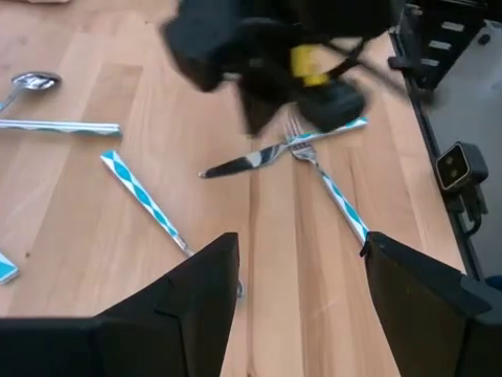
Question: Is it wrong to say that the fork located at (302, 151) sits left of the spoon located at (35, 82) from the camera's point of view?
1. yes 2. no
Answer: 1.

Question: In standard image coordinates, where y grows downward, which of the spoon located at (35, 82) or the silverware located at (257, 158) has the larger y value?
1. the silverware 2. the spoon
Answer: 1.

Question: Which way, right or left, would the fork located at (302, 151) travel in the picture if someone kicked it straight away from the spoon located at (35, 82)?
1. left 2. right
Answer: 2.

